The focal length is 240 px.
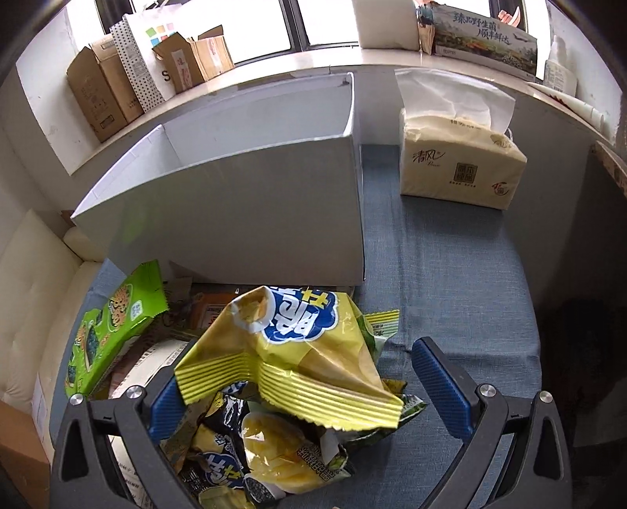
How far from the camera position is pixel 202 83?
0.500m

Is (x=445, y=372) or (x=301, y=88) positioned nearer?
(x=445, y=372)

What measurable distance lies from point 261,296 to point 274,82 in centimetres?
32.5

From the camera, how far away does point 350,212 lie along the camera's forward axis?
128mm

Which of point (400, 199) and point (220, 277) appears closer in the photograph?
point (220, 277)

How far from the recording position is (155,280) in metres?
0.153

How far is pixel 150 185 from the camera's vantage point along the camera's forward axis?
0.398 feet

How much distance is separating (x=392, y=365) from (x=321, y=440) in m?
0.074

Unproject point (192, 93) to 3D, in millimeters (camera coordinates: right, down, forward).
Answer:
(-253, -386, 372)

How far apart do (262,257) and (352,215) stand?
7.6 cm

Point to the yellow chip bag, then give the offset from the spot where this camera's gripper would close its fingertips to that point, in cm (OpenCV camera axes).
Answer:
(298, 344), offset (-0.5, -1.0, -4.5)

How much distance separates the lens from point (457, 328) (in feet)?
0.505

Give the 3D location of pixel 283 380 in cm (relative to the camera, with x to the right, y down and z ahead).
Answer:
(-0.9, 4.0, 8.1)

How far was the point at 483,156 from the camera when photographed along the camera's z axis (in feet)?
0.540

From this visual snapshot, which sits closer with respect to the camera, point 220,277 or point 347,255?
point 347,255

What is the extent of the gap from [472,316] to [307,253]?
0.139 m

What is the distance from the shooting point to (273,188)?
120mm

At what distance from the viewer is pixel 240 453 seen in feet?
0.338
